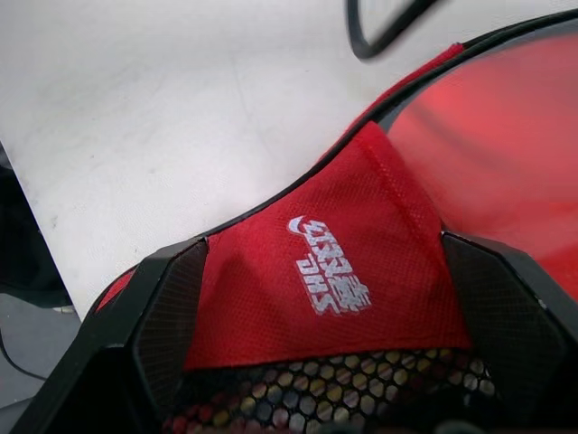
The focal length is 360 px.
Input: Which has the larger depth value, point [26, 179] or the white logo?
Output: Point [26, 179]
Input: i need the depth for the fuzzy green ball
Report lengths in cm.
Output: Not visible
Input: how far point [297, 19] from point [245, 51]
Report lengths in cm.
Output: Around 3 cm
